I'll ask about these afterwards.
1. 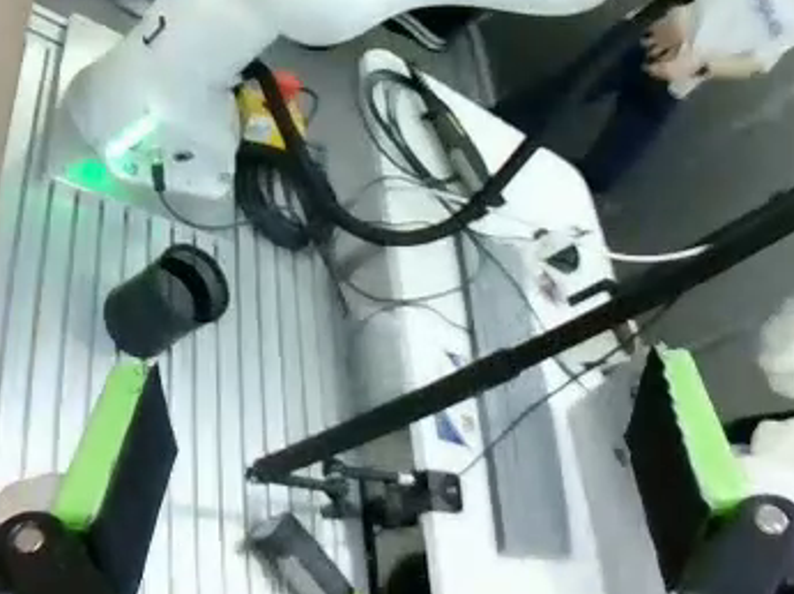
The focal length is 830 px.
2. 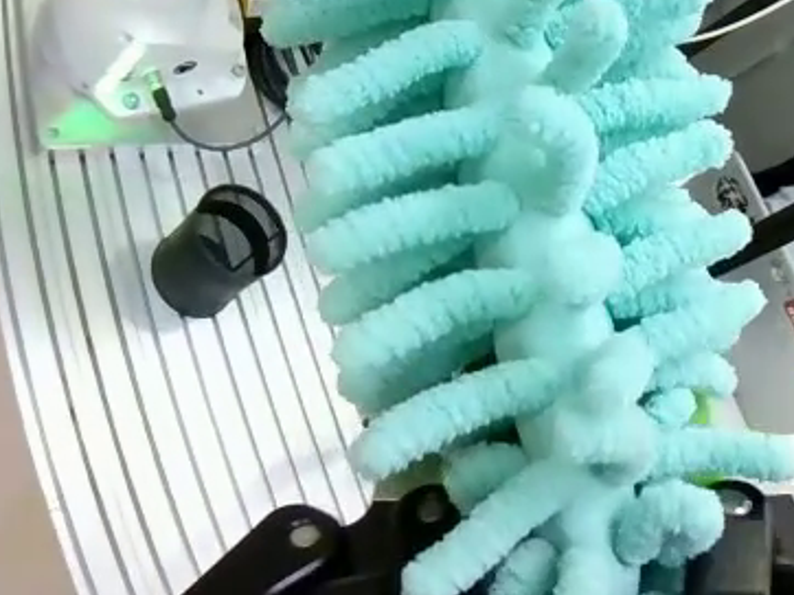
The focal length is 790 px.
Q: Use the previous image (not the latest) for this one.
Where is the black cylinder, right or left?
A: Left
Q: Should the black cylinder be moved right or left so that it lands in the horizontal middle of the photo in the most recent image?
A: Right
